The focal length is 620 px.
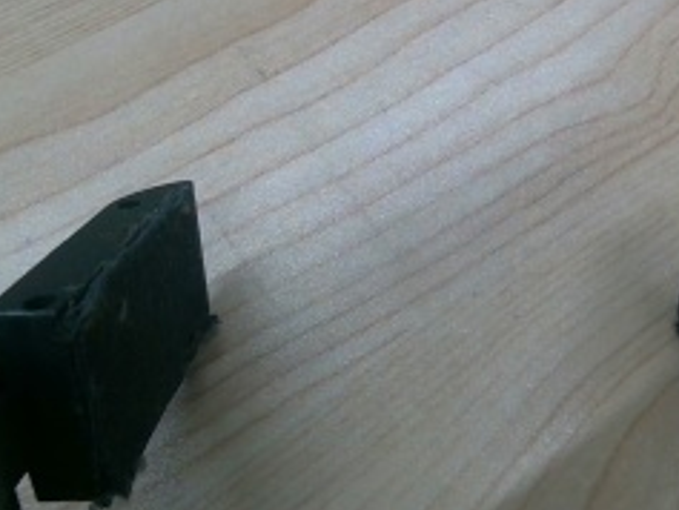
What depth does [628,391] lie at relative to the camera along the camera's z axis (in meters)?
0.10

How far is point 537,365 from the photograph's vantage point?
9.8 centimetres

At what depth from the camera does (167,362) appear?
0.08 metres

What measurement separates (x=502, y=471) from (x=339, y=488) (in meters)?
0.03

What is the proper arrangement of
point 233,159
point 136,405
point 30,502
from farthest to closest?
point 233,159
point 30,502
point 136,405

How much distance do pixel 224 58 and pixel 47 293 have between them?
0.08 meters

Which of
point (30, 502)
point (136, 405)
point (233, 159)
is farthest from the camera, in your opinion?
point (233, 159)

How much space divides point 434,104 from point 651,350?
0.196 feet

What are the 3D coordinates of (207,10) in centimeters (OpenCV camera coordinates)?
(-2.8, -5.2, 13.3)

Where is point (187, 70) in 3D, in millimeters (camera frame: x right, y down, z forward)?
(-30, -37, 127)

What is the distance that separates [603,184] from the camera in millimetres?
110

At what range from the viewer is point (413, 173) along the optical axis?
11.4 cm

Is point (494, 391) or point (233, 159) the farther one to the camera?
point (233, 159)

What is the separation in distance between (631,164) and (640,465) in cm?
5.4

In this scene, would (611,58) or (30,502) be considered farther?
(611,58)

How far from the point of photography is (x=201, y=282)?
0.334 feet

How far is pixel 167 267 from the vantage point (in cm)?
8.4

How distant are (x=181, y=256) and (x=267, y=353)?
2.4 centimetres

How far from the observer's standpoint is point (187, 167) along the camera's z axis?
0.388ft

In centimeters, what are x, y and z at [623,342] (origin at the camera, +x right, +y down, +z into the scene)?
(4.7, 1.4, 9.9)

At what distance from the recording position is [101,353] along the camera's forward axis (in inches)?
2.71

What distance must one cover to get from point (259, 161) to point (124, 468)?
0.200ft
